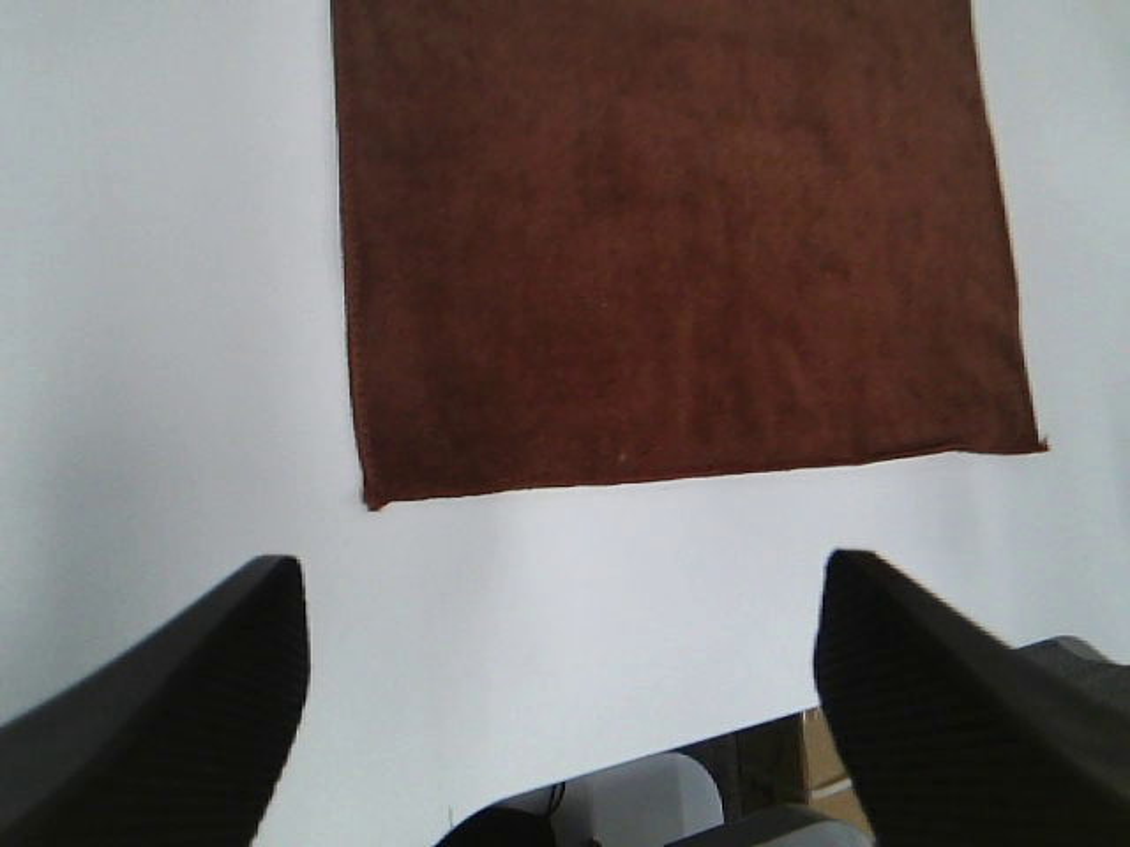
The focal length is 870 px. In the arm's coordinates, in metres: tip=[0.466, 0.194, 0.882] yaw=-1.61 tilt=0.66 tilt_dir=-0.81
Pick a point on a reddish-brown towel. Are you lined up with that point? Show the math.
Reddish-brown towel: at (664, 239)
Spot straight below the gripper: (300, 531)
Gap right in the image ≈ 0.135 m
Gap up in the image ≈ 0.107 m
Image right, in the arm's axes = (cos(yaw), sin(yaw)) = (cos(-1.61), sin(-1.61)) = (-0.039, -0.999)
Image up, in the arm's axes = (-sin(yaw), cos(yaw)) = (0.999, -0.039)
Move = gap right · image right + gap up · image up = 0.135 · (-0.039, -0.999) + 0.107 · (0.999, -0.039) = (0.102, -0.139) m
New position = tip + move = (0.466, 0.194) + (0.102, -0.139) = (0.568, 0.055) m
Length of the move = √(0.102² + (-0.139)²) = 0.172 m
Lined up (within 0.02 m)? 0.172 ≥ 0.02, so no
